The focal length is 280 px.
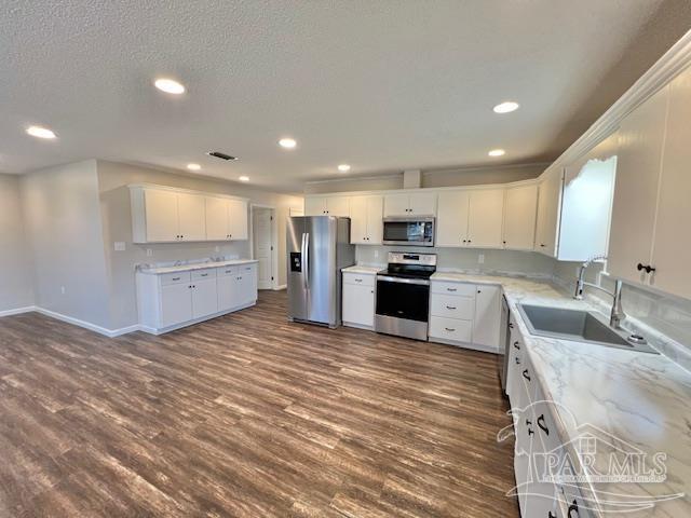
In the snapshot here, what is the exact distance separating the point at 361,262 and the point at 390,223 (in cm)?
99

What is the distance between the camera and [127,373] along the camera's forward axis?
120 inches

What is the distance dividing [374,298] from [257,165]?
2633 mm

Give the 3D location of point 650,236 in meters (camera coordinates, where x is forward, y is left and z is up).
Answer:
(1.11, -1.20, 0.09)

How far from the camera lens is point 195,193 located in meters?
4.76

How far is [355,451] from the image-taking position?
2.01m

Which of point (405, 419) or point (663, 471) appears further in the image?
point (405, 419)

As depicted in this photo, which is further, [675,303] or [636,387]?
[675,303]

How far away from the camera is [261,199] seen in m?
6.71

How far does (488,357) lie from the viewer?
3568mm

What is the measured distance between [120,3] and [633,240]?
2.40 metres

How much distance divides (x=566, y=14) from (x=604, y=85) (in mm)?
921

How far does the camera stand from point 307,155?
3527mm

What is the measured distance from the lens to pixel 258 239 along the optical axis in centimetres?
722

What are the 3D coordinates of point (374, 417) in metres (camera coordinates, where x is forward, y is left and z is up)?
(2.39, -0.24, -1.35)

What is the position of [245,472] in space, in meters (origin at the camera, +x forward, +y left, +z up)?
(1.84, 0.66, -1.40)

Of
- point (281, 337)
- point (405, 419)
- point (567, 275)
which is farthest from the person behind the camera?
point (281, 337)

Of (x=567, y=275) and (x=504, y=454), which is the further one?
(x=567, y=275)

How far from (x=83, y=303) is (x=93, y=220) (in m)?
1.44

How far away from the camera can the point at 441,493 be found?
66.7 inches

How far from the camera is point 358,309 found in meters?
4.50

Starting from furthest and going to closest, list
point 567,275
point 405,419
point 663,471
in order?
point 567,275 → point 405,419 → point 663,471

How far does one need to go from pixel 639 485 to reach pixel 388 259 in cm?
405
